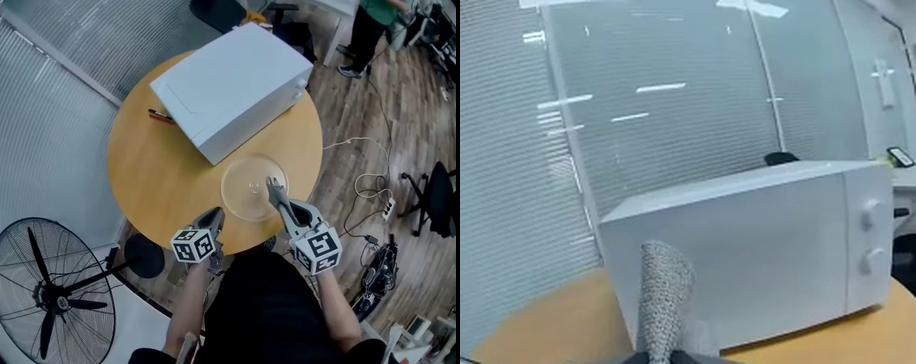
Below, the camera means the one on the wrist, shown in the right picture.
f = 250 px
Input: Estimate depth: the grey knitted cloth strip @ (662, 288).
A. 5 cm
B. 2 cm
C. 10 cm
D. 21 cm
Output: C.
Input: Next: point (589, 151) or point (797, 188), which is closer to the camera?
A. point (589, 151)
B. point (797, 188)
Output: B.
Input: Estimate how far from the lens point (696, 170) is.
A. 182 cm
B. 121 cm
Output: B.
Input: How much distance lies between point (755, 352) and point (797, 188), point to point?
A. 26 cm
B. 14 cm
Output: A.
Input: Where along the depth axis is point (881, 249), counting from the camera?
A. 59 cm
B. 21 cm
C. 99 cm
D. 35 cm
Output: D.
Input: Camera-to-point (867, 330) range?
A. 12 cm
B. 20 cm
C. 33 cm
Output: C.
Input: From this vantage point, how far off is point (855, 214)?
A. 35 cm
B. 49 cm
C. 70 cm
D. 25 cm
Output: A.
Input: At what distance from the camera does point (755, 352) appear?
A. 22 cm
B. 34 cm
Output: B.
